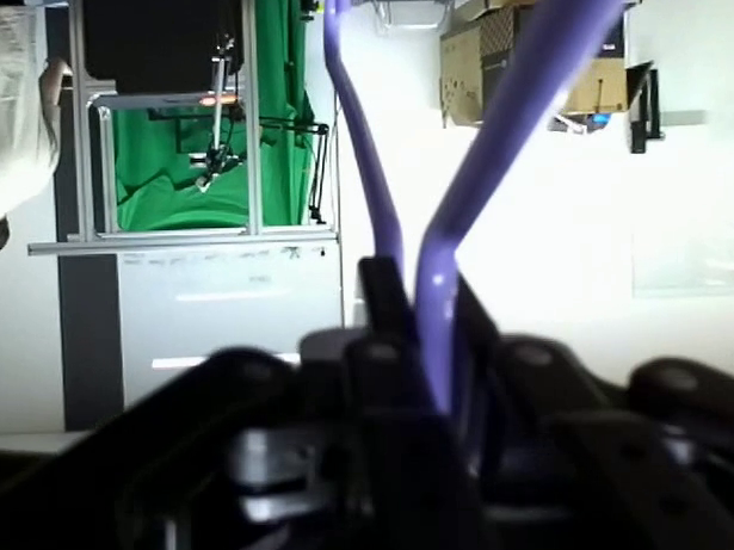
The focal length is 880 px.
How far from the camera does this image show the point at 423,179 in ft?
15.841

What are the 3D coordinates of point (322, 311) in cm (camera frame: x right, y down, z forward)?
(-23.0, 18.5, 443.7)

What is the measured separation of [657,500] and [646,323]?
17.075ft

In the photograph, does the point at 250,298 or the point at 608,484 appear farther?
the point at 250,298

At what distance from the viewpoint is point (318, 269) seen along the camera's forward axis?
172.91 inches

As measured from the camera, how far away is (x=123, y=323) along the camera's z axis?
4276mm

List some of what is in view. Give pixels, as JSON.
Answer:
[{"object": "purple hanger", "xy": [541, 65]}]

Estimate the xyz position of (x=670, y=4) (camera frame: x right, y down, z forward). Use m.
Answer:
(1.595, -1.450, 4.837)

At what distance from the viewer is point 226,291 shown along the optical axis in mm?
4335

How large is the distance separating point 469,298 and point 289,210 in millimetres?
3814

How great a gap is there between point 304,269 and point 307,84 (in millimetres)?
981

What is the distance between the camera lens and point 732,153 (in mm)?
5024

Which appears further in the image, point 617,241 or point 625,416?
point 617,241

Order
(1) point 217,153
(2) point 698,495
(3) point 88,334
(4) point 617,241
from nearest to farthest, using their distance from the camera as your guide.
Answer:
1. (2) point 698,495
2. (1) point 217,153
3. (3) point 88,334
4. (4) point 617,241

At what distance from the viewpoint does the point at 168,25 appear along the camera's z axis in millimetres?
2602

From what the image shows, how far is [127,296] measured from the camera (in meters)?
4.258

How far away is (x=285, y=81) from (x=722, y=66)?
8.376ft

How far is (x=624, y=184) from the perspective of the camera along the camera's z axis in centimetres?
493.5
